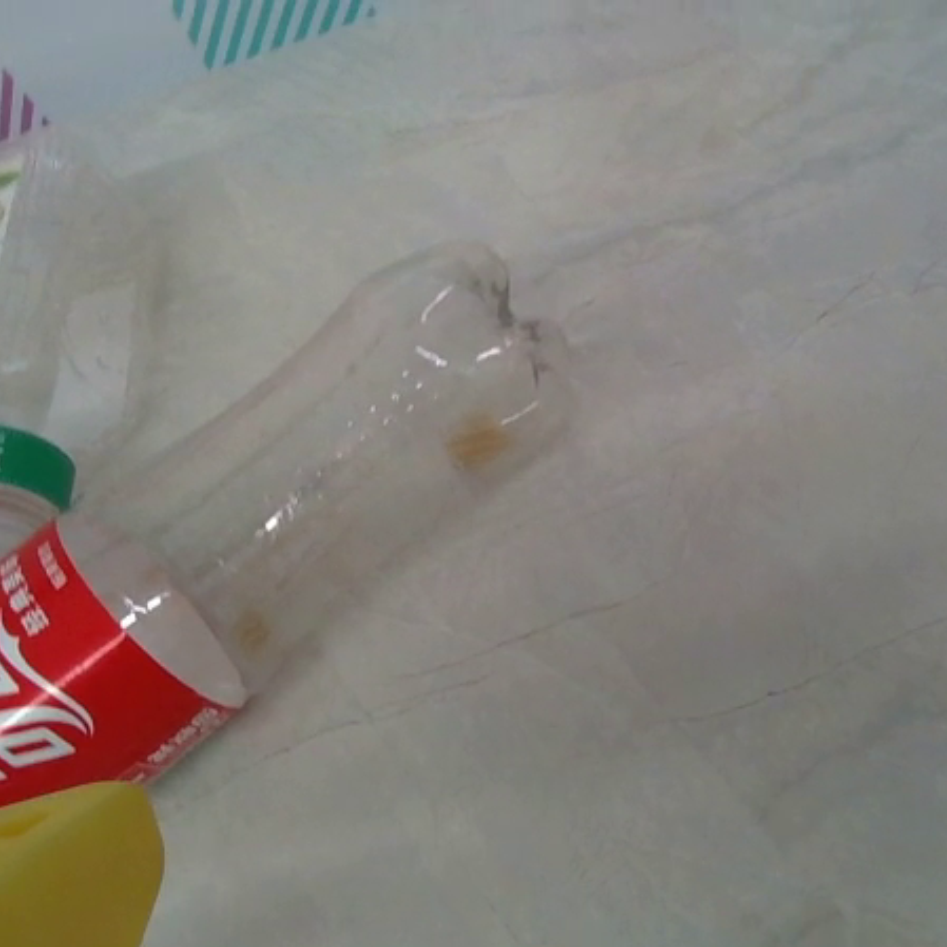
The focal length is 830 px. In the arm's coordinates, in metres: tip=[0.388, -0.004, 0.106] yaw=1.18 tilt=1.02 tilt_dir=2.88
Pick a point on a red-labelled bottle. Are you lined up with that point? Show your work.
Red-labelled bottle: pixel (60, 686)
Spot straight below the gripper: (660, 910)
Gap right in the picture ~ -0.113 m
Gap up in the picture ~ 0.038 m
Picture right, in the arm's axes = (cos(yaw), sin(yaw)) = (cos(1.18), sin(1.18)) = (0.381, 0.925)
Picture up, in the arm's axes = (-sin(yaw), cos(yaw)) = (-0.925, 0.381)
Move = gap right * picture right + gap up * picture up = -0.113 * (0.381, 0.925) + 0.038 * (-0.925, 0.381) = (-0.078, -0.090) m
Target = tip + move = (0.388, -0.004) + (-0.078, -0.090) = (0.310, -0.094) m
Distance to move = sqrt((-0.078)**2 + (-0.090)**2) = 0.119 m
Lined up (within 0.02 m)? 0.119 >= 0.02, so no
